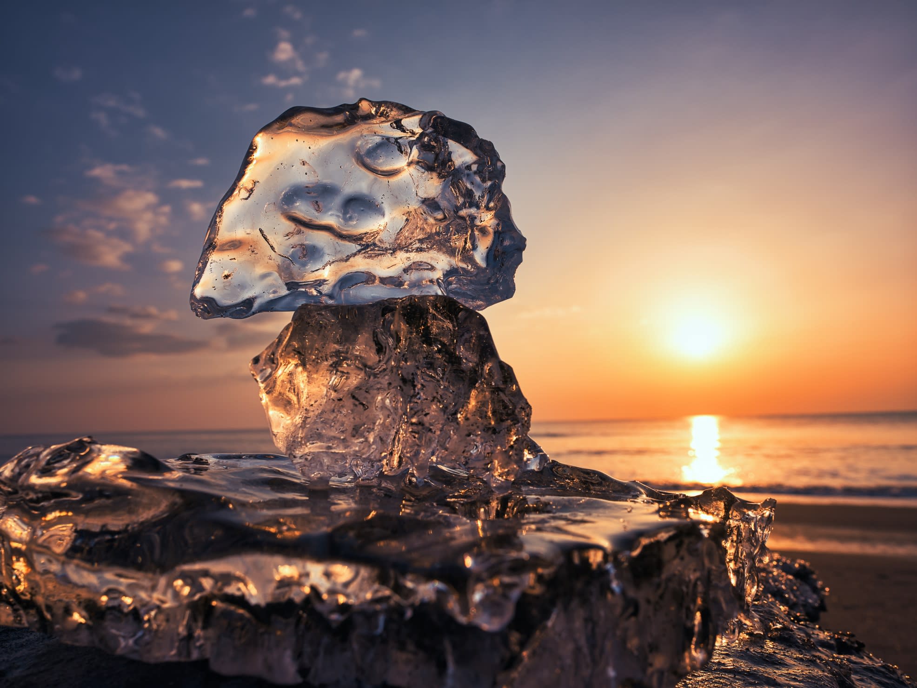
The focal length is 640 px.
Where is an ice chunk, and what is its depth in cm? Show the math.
Pixel: (359, 215)
Edges: (207, 237), (504, 196)
Size in the image = √((504 - 207)² + (237 - 196)²) = 300 px
Physical size ≈ 15.0 cm
Distance = focal length × physical size / size in the image = 640 × 15.0 / 300 = 32.0 cm
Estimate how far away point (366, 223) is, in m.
0.324
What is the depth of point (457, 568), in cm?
23.9
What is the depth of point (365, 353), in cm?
30.7
